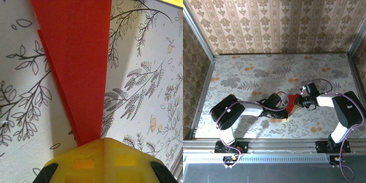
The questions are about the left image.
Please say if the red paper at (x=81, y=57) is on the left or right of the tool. left
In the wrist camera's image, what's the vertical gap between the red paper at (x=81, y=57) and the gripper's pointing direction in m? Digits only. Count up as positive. 0.055
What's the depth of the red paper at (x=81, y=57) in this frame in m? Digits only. 0.072
